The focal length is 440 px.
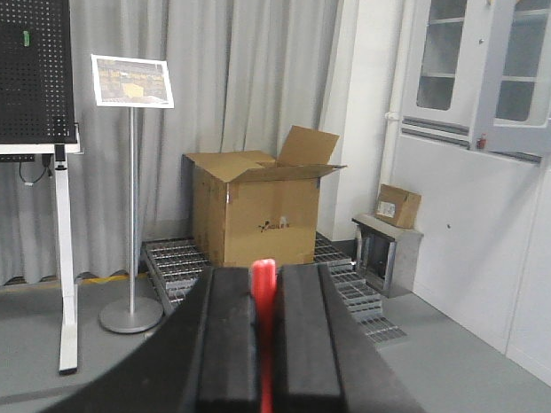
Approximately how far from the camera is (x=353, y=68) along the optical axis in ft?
8.24

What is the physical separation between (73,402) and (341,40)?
258.7 cm

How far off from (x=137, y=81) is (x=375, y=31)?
1.48 metres

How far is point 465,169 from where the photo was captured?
209.2cm

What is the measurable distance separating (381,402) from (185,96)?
2337 mm

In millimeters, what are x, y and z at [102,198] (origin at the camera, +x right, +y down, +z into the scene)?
(-850, -42, 2147)

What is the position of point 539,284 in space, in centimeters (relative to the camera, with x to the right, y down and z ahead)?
(104.9, 31.1, 180.5)

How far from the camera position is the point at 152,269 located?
2.13 m

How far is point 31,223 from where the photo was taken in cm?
204.6

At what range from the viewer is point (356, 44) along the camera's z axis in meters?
2.48

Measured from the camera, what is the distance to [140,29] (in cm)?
204.3

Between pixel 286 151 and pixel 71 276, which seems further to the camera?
pixel 286 151

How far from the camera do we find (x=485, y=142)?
159.3 cm

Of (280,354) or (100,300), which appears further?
(100,300)

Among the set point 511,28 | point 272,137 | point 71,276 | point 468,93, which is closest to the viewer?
point 511,28

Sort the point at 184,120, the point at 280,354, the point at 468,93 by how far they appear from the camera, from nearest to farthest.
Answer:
the point at 280,354 → the point at 468,93 → the point at 184,120

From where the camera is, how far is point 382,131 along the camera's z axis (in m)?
2.68

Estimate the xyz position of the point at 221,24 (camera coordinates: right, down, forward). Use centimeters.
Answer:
(-28.1, -95.1, 224.4)

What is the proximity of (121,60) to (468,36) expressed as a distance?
1543 millimetres

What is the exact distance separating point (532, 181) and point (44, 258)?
2.21m

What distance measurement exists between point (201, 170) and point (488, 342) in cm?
153.5

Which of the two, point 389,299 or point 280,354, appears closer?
point 280,354

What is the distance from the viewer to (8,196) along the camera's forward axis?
1987 mm
